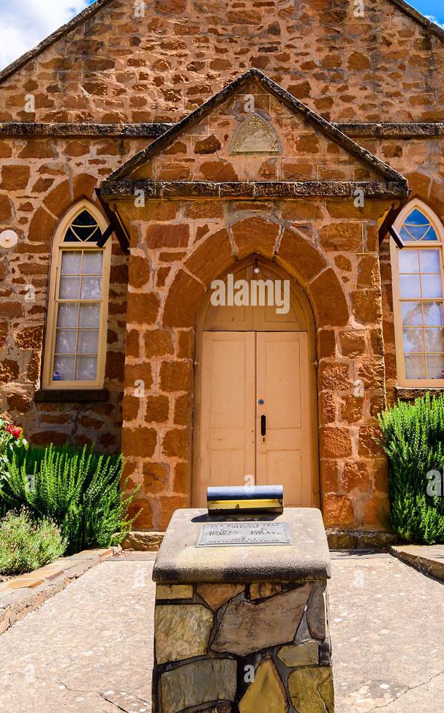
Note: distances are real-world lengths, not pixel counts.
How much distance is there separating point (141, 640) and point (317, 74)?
903cm

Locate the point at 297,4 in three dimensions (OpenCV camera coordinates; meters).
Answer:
(1.27, -5.97, 10.45)

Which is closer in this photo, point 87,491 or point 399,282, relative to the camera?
point 87,491

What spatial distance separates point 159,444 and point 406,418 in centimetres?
294

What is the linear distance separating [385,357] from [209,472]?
324cm

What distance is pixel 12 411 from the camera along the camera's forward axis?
9.44 meters

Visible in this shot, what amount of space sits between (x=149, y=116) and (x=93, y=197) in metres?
1.65

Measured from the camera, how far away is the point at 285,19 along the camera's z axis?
10437mm

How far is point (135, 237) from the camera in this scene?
7966mm

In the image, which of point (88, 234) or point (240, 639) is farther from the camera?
point (88, 234)

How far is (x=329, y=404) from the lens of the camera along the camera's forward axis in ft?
24.8

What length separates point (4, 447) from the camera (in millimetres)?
7290

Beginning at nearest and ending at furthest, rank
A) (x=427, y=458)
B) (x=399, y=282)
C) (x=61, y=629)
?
1. (x=61, y=629)
2. (x=427, y=458)
3. (x=399, y=282)

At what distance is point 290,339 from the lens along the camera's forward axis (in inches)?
337

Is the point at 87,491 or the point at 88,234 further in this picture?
the point at 88,234

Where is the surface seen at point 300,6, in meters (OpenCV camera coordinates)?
(1.32, -5.92, 10.43)

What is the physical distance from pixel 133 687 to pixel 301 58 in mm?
9671

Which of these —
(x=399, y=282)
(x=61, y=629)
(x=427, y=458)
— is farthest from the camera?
(x=399, y=282)

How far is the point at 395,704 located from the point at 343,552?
12.3 ft

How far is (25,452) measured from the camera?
7.83m

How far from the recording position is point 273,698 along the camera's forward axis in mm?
2630

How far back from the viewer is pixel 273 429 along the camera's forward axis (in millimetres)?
8358

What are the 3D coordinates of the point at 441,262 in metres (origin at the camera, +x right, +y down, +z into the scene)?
(3.43, -1.48, 9.72)
